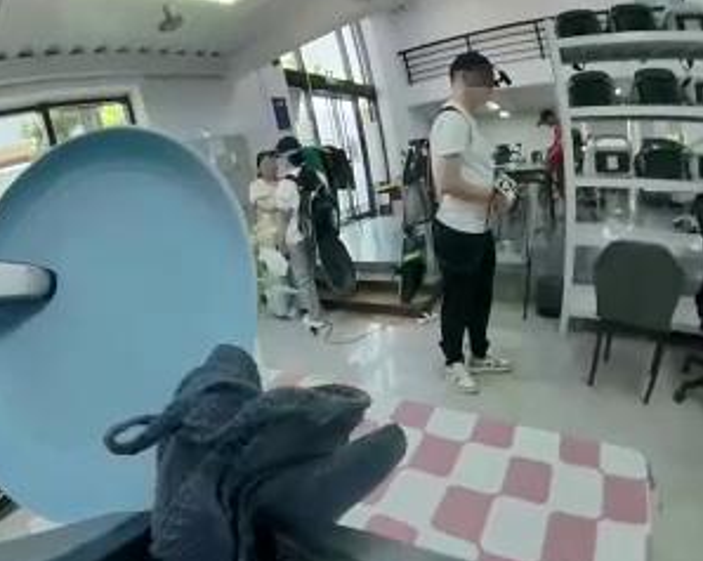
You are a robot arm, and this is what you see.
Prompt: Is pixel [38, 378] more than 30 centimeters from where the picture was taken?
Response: no

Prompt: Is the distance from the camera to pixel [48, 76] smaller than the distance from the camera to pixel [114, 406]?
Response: no

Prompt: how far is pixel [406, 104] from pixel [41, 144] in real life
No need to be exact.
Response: 572 centimeters

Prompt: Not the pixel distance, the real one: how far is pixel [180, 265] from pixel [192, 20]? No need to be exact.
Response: 373 centimeters

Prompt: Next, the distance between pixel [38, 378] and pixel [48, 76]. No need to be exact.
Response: 355 centimeters

